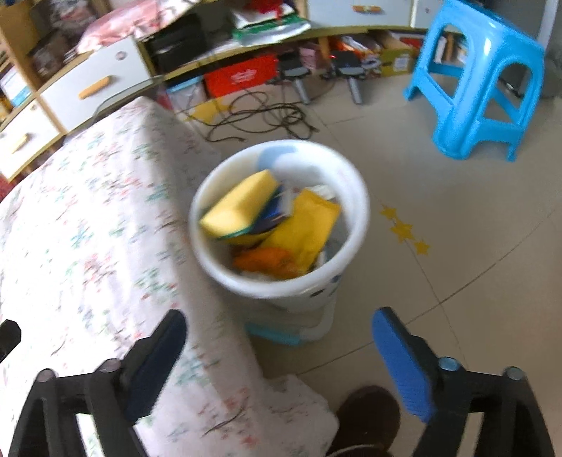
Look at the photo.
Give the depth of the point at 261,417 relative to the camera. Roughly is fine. 163 mm
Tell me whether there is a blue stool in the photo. Yes, at the top right.
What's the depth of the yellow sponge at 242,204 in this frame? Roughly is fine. 236 mm
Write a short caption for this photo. A white bin of discarded items stands beside a floral-covered surface.
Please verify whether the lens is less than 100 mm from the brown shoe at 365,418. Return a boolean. False
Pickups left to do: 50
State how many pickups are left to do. There are 50 pickups left to do.
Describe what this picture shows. A gripper's two dark jaws reach into a room with a white bin holding yellow and orange items, a floral cloth on the left, and a blue plastic stool on a tiled floor.
